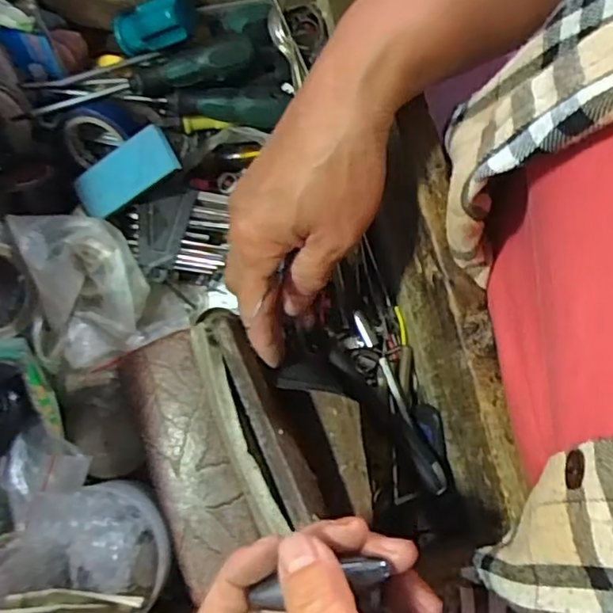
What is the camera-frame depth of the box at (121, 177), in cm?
36.6
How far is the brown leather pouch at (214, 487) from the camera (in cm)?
32.5
